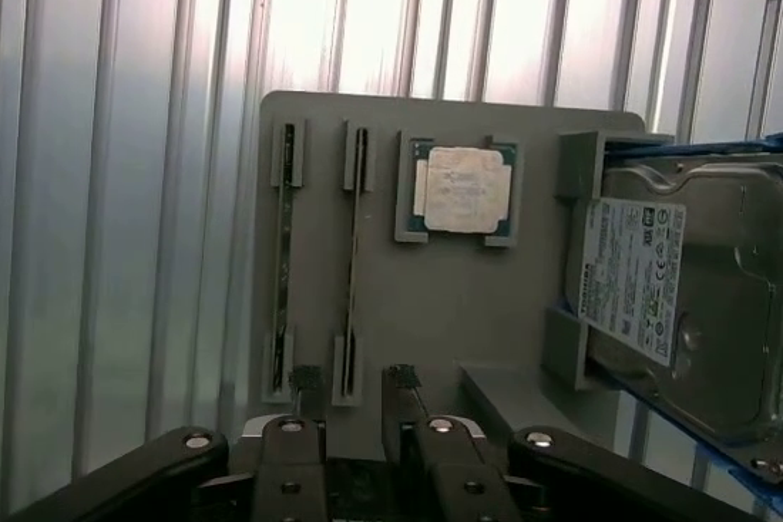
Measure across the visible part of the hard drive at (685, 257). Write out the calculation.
True span ≈ 10.1 cm
Edges: (685, 157), (685, 427)
Span in pixels = 427 − 157 = 270 px
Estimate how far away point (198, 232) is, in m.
0.305
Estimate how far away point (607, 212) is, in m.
0.260
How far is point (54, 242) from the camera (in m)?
0.303
